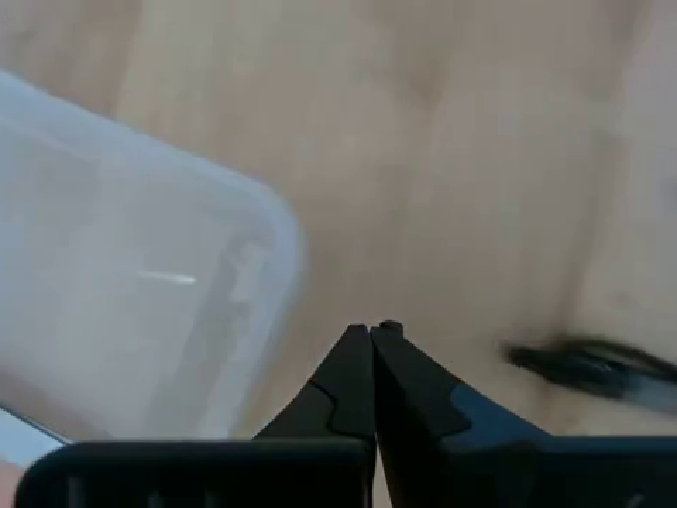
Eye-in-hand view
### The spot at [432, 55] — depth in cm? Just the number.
13.2

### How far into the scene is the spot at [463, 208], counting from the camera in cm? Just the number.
13.1

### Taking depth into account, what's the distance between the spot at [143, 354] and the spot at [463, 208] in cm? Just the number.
10.0

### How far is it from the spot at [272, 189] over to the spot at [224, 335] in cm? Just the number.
4.4

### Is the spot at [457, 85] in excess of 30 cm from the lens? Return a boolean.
false

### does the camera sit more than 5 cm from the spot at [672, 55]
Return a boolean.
true

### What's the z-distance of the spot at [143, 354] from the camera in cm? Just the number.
12.8

